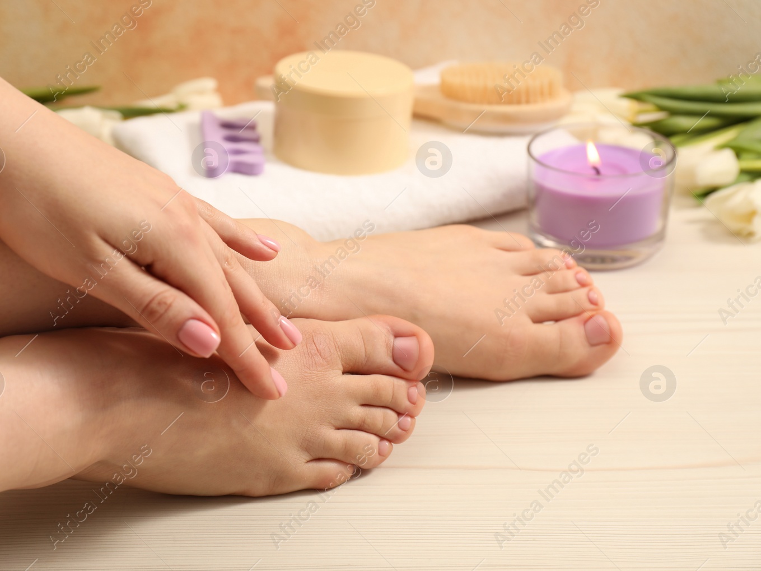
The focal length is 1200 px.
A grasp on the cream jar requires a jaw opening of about 8.9cm.
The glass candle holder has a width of 9.0cm.
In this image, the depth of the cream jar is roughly 77.1cm.
